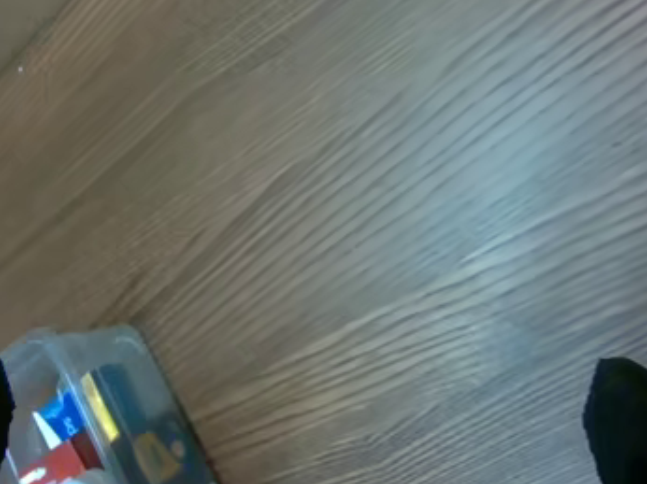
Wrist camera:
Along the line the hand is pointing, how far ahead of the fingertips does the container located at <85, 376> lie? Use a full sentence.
The axial distance from the jaws to the container located at <85, 376> is 0.275 m.
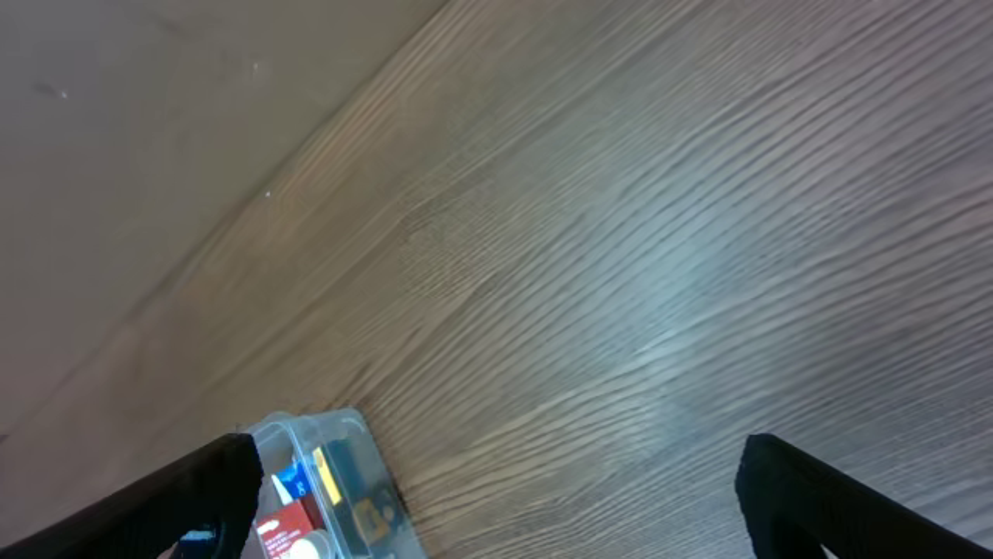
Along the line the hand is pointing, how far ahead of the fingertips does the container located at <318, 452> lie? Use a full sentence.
The axial distance from the jaws to the container located at <318, 452> is 0.268 m.
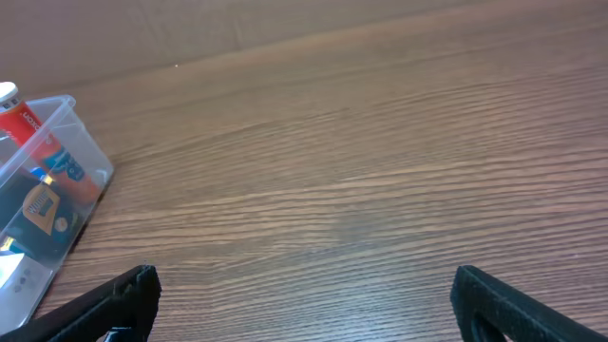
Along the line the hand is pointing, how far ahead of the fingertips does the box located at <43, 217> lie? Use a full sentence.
The axial distance from the jaws to the box located at <43, 217> is 0.165 m.
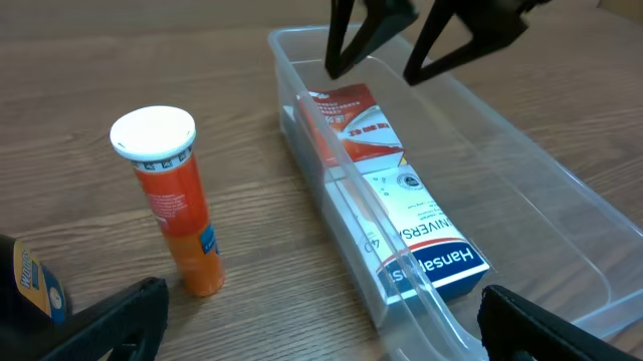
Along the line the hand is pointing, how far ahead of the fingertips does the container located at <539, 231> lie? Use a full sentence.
The axial distance from the jaws to the container located at <539, 231> is 0.173 m.
